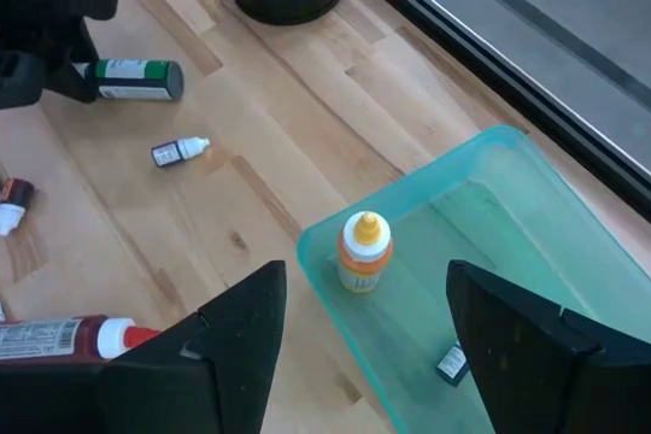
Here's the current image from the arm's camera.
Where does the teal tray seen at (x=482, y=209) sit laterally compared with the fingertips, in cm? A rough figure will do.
11 centimeters right, more or less.
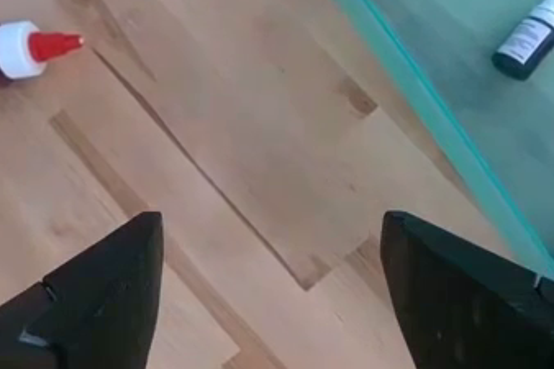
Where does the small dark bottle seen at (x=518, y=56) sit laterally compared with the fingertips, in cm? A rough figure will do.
11 centimeters right, more or less.
